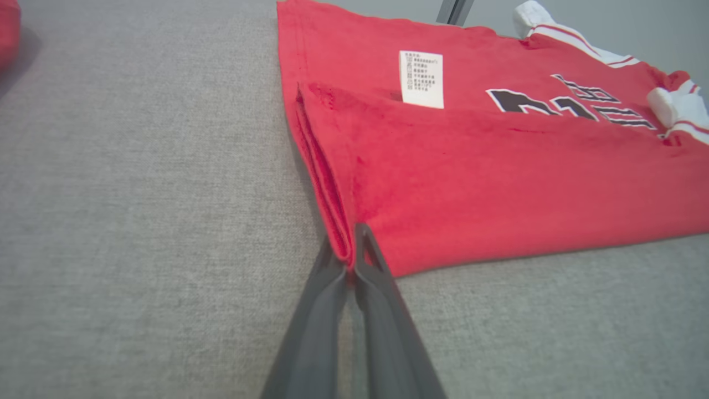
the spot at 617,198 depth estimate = 5.7 inches
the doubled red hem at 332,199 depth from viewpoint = 4.2 inches
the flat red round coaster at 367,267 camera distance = no flat red round coaster visible
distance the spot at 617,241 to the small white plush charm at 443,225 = no small white plush charm in this image
